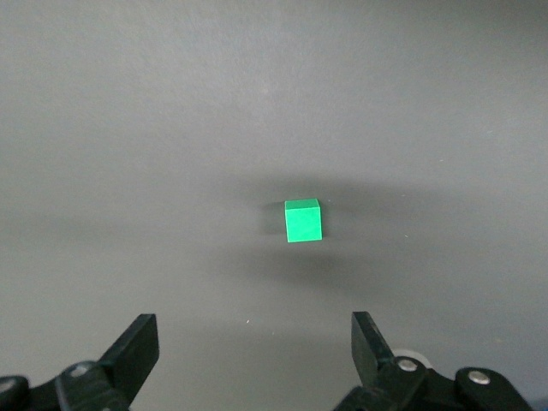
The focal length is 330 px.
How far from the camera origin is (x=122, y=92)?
33.6cm

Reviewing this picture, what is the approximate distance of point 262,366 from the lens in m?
0.424

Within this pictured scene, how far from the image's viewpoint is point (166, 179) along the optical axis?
0.361 m

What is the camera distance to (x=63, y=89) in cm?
33.6

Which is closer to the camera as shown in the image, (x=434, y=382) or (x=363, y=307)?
(x=434, y=382)

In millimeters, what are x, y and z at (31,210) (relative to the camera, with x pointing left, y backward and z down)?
(278, -373, 1)

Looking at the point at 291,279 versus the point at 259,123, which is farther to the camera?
the point at 291,279

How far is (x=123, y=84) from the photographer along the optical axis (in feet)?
1.095

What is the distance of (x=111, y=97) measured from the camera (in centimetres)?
33.7

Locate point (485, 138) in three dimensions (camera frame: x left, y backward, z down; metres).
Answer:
(-0.217, -0.341, -0.073)

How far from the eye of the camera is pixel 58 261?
390 mm

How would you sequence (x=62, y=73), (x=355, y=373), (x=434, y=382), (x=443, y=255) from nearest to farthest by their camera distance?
(x=434, y=382) → (x=62, y=73) → (x=443, y=255) → (x=355, y=373)

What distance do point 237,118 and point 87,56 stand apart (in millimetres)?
159

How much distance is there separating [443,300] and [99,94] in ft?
1.463

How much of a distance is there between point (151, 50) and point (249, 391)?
0.422 meters

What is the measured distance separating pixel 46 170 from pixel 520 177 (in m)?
0.512

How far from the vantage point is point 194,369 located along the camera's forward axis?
428mm

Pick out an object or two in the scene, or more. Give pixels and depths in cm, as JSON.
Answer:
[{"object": "green cube", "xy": [303, 219], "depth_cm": 33.7}]
